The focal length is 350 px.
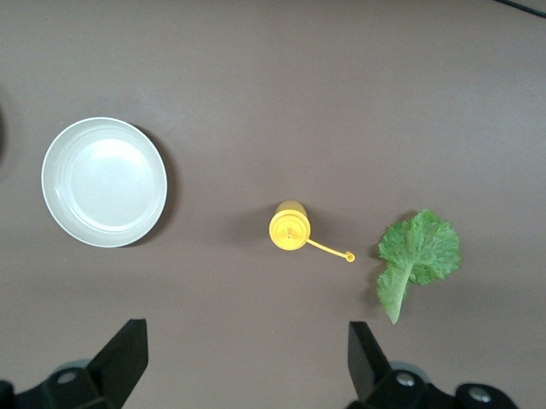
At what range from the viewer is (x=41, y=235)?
22.19 inches

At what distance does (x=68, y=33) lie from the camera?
523mm

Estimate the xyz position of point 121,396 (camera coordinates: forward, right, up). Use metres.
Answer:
(0.125, -0.055, -0.070)

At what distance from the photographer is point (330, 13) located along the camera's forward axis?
49.6 cm

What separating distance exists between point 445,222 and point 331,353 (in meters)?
0.274

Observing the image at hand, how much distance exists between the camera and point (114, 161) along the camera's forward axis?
0.535 metres

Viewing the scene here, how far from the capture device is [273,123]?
1.703ft

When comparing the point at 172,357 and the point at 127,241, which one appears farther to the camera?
the point at 172,357

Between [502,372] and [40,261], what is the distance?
773mm

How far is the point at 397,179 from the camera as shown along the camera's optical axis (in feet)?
1.698

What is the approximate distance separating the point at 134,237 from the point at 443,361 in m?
0.526

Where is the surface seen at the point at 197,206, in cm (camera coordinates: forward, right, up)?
(54.1, -11.8, -0.3)

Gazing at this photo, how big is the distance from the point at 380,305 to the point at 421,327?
0.076 m

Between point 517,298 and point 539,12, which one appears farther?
point 517,298

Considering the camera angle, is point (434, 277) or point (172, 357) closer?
point (434, 277)

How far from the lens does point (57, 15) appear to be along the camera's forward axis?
521 millimetres

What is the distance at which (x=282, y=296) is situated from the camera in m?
0.550

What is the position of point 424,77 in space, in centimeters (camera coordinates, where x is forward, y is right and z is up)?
(49.8, 22.1, 18.5)

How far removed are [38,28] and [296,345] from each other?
641mm

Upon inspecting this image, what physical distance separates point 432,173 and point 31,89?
0.634 meters

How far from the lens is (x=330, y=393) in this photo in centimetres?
56.5
